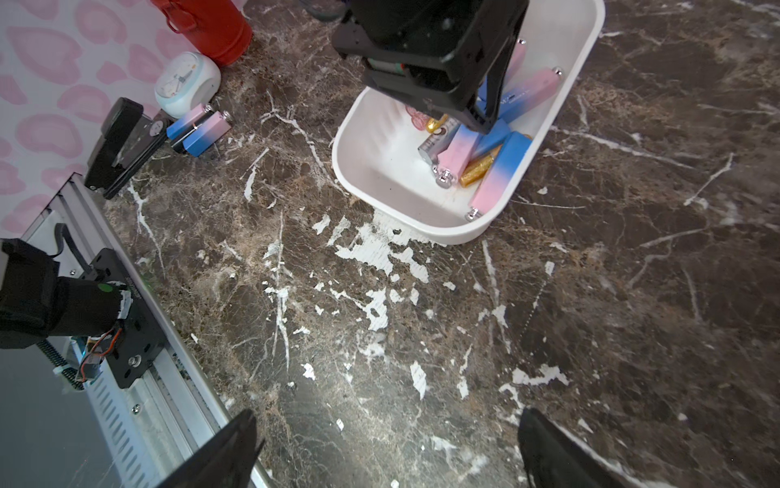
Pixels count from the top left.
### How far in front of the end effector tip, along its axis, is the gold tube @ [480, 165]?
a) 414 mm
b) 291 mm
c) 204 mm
c

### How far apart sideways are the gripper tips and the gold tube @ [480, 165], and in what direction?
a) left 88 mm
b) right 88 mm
b

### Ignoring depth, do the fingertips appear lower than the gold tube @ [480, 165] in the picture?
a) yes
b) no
a

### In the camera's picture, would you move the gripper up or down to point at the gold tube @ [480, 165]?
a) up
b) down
a

